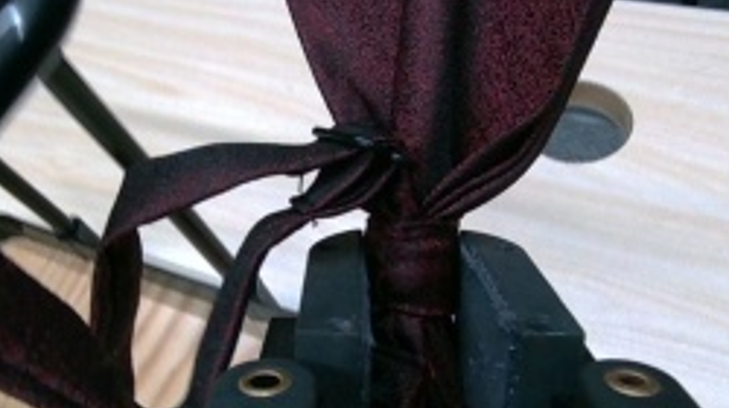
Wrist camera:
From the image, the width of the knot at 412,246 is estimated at 1.3 centimetres.
